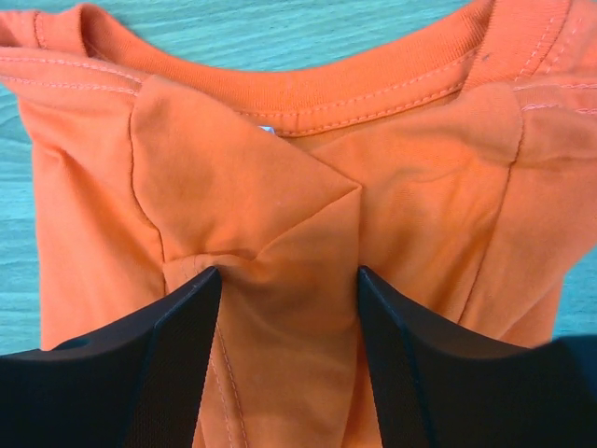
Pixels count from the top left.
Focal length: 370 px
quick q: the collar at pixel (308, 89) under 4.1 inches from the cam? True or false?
false
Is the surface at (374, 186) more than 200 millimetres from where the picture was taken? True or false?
false
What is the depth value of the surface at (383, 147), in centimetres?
14.0 centimetres
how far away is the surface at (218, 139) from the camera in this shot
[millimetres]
145 millimetres
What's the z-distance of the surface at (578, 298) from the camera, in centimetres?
13.7 centimetres
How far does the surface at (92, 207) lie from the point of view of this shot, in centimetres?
15.7 centimetres
